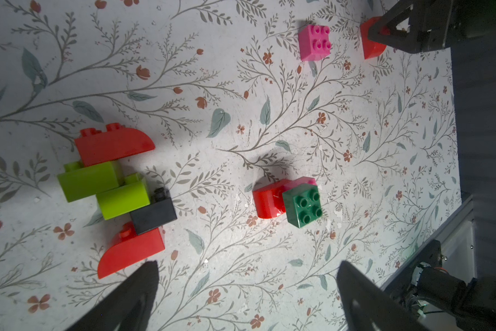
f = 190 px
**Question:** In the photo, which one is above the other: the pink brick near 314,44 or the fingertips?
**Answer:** the pink brick near 314,44

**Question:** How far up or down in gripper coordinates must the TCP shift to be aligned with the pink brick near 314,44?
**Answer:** 10.9 cm up

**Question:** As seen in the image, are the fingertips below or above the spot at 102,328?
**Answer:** above

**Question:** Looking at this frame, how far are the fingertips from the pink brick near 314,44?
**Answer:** ~24.1 cm

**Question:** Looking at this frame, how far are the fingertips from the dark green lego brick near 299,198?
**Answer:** ~9.9 cm

